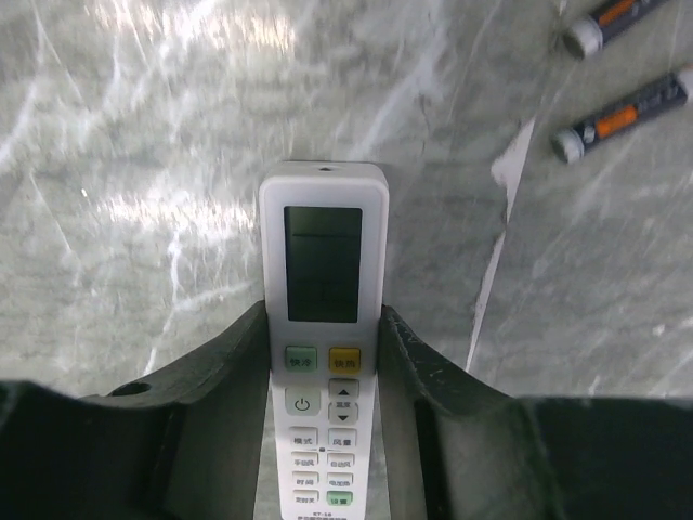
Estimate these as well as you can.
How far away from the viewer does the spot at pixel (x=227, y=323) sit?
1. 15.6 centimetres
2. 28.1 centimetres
1. 15.6 centimetres
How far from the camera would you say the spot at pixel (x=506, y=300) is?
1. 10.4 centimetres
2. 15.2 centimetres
2. 15.2 centimetres
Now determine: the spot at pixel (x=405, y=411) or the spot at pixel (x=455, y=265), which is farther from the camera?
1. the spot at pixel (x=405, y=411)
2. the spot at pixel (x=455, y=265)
2. the spot at pixel (x=455, y=265)
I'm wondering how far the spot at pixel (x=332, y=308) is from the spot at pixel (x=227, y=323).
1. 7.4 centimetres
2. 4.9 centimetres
2. 4.9 centimetres
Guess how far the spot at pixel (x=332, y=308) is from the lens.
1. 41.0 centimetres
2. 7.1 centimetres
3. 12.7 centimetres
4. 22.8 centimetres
3. 12.7 centimetres
